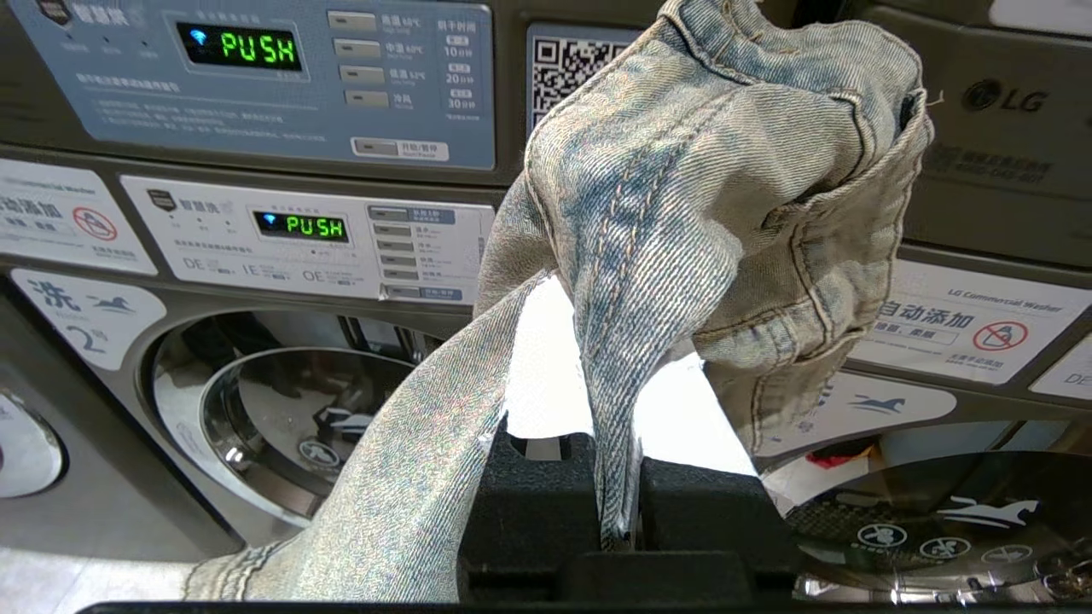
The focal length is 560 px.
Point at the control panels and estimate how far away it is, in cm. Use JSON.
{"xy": [258, 86], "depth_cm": 33.9}
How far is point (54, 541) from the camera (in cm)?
104.2
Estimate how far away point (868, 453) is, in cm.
54.7
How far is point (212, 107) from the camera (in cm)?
35.2
